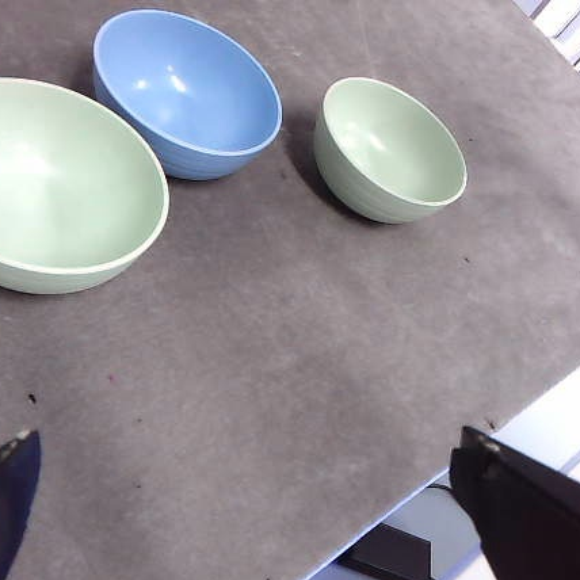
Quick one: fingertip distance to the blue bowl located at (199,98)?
About 16.4 inches.
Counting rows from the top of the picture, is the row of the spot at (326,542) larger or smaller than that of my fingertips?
Larger.
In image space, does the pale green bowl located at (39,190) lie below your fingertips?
No.
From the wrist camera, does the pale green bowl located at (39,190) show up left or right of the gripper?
Left.
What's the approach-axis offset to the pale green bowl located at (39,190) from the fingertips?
About 10.9 inches.
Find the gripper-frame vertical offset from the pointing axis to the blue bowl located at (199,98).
Up by 2.7 inches.
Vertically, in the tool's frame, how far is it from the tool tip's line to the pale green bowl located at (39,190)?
Up by 0.6 inches.
